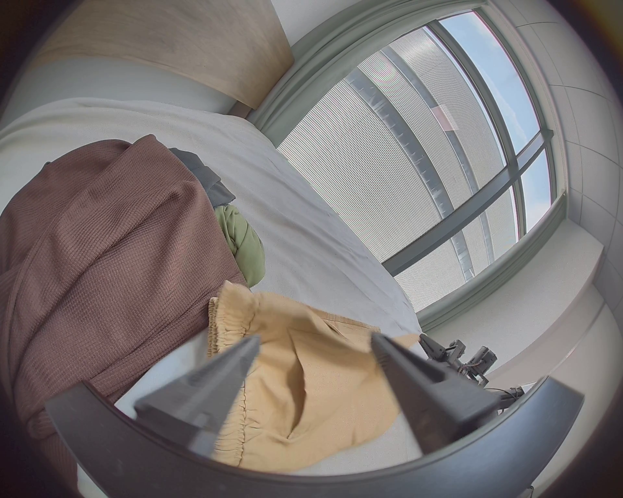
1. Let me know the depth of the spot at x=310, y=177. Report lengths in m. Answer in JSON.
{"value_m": 1.147}
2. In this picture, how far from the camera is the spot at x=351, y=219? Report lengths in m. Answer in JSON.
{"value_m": 1.301}
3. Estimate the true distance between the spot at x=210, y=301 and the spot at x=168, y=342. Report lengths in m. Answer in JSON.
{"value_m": 0.054}
